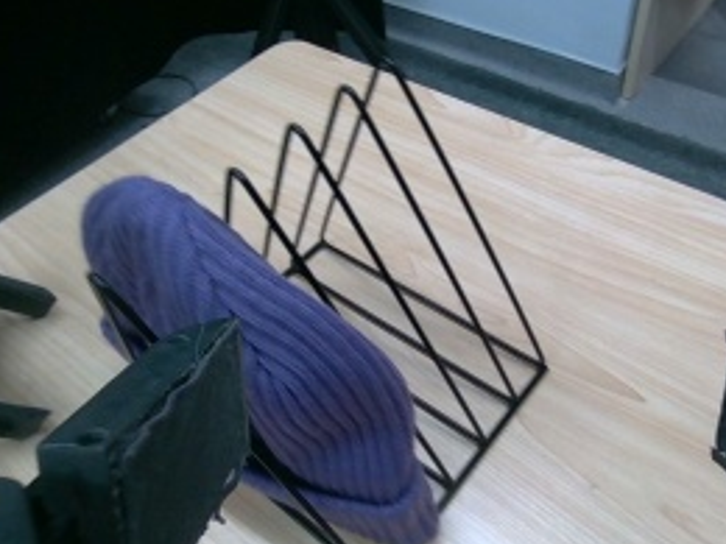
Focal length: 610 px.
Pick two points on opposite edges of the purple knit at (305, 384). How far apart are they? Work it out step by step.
Real size: about 20.2 cm
Endpoints: (117, 181), (436, 525)
Apparent size = sqrt((436 - 117)^2 + (525 - 181)^2) = 469 px
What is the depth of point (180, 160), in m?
0.520
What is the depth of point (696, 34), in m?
1.649
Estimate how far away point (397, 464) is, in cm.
25.3
